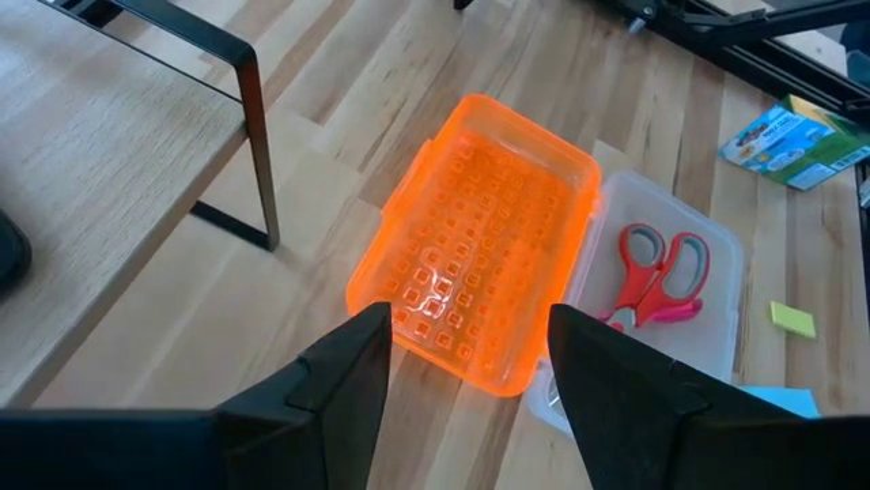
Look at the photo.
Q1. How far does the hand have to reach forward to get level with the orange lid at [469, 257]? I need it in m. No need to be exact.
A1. 0.23 m

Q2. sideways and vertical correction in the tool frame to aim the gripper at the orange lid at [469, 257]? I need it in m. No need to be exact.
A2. right 0.01 m, down 0.07 m

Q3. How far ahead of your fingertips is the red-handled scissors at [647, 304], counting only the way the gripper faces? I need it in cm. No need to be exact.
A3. 21 cm

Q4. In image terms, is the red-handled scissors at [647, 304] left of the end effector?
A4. no

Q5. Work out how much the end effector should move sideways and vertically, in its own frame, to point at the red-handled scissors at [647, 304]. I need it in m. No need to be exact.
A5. right 0.15 m, down 0.10 m

